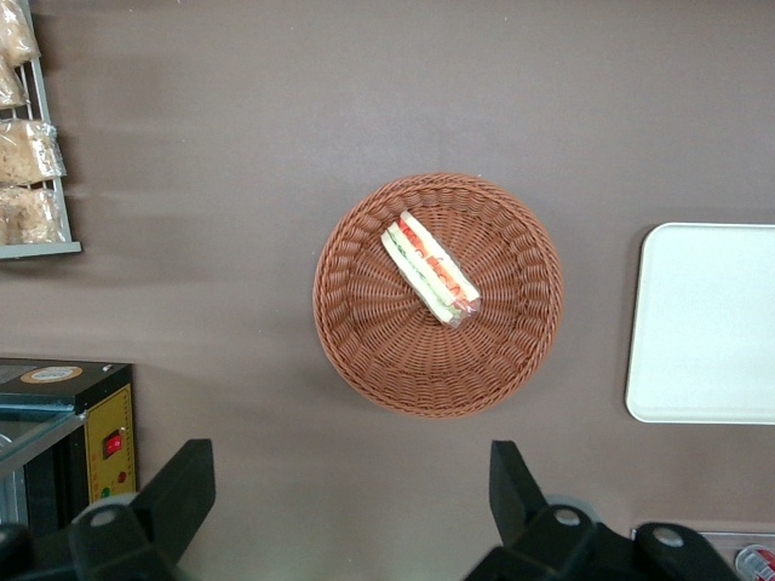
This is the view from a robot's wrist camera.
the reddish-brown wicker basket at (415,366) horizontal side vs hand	Right
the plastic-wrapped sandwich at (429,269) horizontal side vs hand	Right
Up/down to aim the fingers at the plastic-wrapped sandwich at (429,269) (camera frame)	Up
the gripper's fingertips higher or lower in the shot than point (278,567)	Higher
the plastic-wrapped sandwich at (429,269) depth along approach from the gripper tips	34.7 centimeters
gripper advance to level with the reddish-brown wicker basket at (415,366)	43.3 centimeters
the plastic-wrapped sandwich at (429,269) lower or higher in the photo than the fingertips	Higher
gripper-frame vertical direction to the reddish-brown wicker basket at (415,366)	Down
